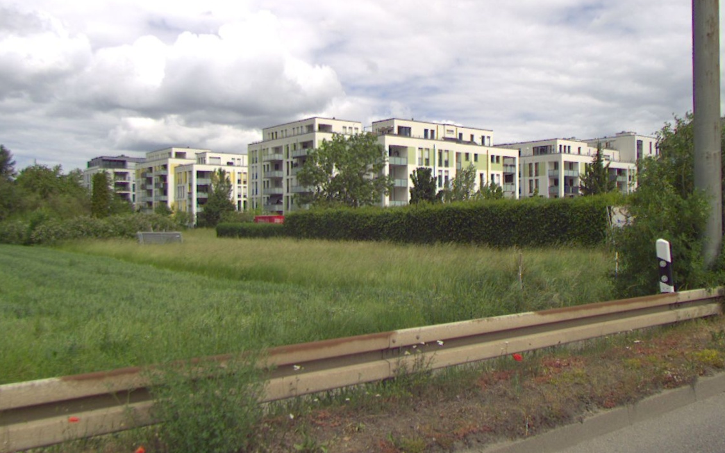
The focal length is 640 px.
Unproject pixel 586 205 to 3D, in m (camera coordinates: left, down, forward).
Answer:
(-13.52, -1.23, 38.29)

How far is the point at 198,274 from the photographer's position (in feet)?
87.6

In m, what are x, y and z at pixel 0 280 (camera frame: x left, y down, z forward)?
(13.01, 1.86, 22.94)

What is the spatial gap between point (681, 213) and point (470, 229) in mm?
37516

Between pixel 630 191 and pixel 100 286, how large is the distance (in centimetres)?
1829

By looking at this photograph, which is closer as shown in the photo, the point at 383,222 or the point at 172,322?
the point at 172,322

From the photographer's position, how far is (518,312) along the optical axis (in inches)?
600

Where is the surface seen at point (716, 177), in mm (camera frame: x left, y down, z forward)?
(-4694, -624, 8405)

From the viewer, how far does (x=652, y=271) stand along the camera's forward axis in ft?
24.5

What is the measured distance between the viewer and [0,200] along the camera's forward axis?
77304 mm

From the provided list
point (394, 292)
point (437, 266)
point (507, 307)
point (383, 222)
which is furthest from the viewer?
point (383, 222)

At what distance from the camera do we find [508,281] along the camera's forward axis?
648 inches

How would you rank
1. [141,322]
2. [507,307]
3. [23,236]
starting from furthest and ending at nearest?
[23,236]
[507,307]
[141,322]

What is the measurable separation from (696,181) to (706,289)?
5.57 feet

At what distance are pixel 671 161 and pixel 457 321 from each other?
6.43 m

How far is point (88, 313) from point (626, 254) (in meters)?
12.0

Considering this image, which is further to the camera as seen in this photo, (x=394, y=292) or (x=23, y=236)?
(x=23, y=236)

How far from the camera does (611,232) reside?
8.20 metres

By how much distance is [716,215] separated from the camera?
7583 mm

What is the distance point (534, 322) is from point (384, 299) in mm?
3657

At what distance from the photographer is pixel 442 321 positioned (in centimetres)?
1392

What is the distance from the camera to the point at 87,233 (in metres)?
56.9
